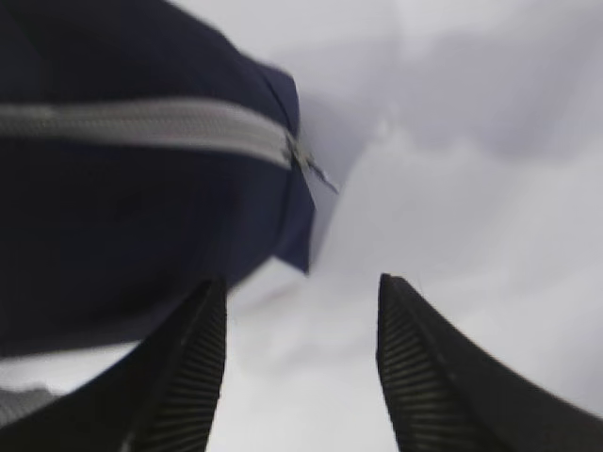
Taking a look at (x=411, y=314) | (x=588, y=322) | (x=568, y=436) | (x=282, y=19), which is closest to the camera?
(x=568, y=436)

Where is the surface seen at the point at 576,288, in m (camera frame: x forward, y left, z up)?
(0.248, -0.145, -0.042)

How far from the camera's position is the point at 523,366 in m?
0.25

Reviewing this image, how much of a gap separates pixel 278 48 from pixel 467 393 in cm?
29.2

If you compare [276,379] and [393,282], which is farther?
[276,379]

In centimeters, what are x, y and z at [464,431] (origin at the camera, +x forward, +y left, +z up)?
(6.3, -2.2, -3.0)

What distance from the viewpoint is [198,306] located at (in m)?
0.10

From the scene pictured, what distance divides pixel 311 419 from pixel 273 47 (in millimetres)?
243

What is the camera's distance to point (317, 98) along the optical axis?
308 millimetres

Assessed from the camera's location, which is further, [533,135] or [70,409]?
[533,135]

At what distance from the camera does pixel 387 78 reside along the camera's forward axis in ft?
0.98

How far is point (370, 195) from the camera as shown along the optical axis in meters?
0.29

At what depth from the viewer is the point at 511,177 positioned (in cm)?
26.6

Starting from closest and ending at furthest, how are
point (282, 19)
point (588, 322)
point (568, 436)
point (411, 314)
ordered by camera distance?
1. point (568, 436)
2. point (411, 314)
3. point (588, 322)
4. point (282, 19)

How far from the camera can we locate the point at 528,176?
26.4 cm

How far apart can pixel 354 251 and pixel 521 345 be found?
0.336 feet

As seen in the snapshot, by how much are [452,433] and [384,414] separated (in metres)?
0.21

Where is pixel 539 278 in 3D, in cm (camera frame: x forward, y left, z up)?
(25.3, -12.8, -3.8)

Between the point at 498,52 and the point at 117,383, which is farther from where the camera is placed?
the point at 498,52

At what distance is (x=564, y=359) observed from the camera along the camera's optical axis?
24.3 centimetres

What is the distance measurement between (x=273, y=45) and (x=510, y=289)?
219 mm

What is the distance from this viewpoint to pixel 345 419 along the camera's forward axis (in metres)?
0.27
